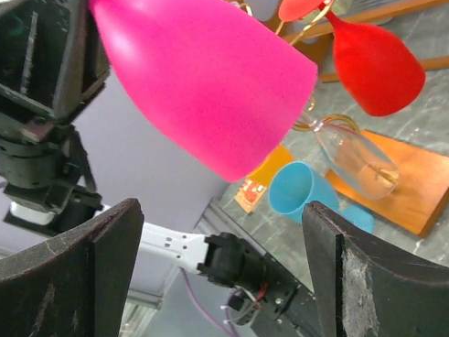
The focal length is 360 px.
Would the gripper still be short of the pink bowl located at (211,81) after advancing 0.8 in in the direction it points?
yep
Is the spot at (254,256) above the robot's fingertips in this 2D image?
nope
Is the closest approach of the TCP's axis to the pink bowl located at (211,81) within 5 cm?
yep
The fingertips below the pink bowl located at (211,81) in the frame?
yep
